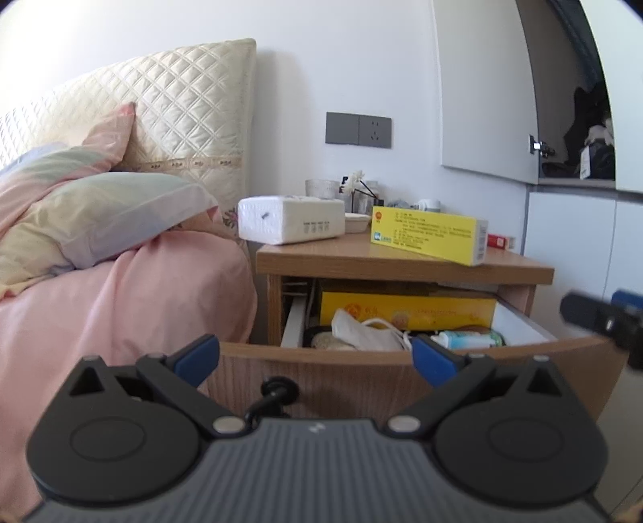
> How far is the white cloth at column 361, row 331 located from the drawer at column 402, row 378?
The segment joining the white cloth at column 361, row 331 and the drawer at column 402, row 378 has a length of 18.0 cm.
> What's the depth to the yellow box at column 430, row 235?
The photo places the yellow box at column 430, row 235 at a depth of 34.3 cm.
> What's the depth to pixel column 130, row 454?
Along the camera's viewing axis, pixel column 130, row 454 is 4.2 cm out.
> Depth estimate for the white cloth at column 361, row 331, please.
The white cloth at column 361, row 331 appears at a camera distance of 34.9 cm.
> Next, the distance between pixel column 367, row 58 and the yellow box at column 430, row 235.
Pixel column 367, row 58 and the yellow box at column 430, row 235 are 62.6 cm apart.
> between pixel column 156, row 263 and the drawer at column 402, row 378 which is further from camera
Comparing how far pixel column 156, row 263 and the drawer at column 402, row 378 are from the camera, the farther is pixel column 156, row 263.
